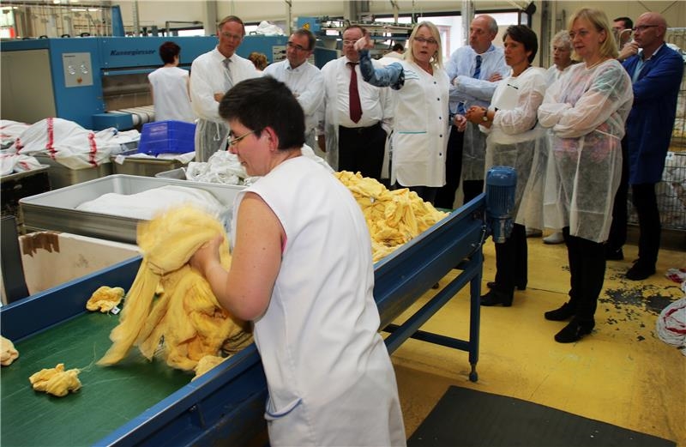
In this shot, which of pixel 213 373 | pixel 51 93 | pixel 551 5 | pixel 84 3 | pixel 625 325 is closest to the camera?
pixel 213 373

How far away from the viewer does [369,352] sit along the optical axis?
1.33 meters

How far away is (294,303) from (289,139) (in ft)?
1.19

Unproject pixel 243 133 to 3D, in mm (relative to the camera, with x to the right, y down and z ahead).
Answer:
(-217, -198, 1295)

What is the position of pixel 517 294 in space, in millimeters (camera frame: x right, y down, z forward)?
(1062, 433, 3592)

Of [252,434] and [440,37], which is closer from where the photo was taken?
[252,434]

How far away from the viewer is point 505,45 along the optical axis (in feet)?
10.4

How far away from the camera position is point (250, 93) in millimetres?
1278

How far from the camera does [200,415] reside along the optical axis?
119 cm

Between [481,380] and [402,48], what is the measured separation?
14.4ft

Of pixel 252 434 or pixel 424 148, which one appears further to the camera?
pixel 424 148

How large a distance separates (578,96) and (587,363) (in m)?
1.26

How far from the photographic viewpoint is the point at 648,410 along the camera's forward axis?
8.07 feet

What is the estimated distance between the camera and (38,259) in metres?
2.42

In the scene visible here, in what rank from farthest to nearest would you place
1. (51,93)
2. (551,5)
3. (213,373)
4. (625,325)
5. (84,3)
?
(551,5) > (84,3) > (51,93) > (625,325) > (213,373)

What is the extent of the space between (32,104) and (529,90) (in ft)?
13.4

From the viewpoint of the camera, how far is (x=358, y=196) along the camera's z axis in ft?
8.29

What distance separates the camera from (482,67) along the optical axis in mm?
4082

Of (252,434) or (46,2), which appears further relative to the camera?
(46,2)

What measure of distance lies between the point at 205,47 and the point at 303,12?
5870 mm

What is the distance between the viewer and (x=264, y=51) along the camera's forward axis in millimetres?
6879

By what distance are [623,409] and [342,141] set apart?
2.66m

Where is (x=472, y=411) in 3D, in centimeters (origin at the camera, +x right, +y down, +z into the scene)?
(55, 79, 248)
